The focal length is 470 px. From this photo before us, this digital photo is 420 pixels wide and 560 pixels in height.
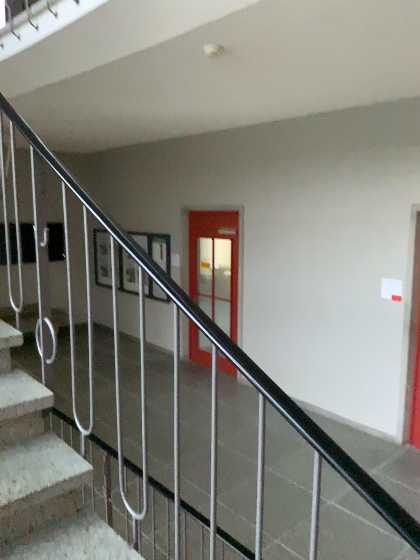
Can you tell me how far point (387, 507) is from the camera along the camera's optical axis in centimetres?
83

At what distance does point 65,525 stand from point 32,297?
895 millimetres

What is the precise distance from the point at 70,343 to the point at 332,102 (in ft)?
12.8

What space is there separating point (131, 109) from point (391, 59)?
8.32ft

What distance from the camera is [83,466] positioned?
5.12 feet

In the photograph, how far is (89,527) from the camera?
149 centimetres

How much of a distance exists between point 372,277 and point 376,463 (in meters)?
1.88

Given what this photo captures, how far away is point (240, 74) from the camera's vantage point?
351 centimetres

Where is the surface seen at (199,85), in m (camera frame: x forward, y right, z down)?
(3.80, -0.08, -1.53)

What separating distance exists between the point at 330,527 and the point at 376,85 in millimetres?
3510

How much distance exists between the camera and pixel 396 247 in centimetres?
462

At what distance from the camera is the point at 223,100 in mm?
4391

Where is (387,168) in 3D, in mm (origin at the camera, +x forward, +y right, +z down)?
(4652, 1773, -1049)

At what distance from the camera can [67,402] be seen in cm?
176

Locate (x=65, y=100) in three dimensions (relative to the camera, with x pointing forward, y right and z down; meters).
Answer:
(4.30, -1.32, -1.60)

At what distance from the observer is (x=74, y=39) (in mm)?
3150

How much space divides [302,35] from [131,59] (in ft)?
3.77

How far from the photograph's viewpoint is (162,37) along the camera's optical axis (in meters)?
2.80
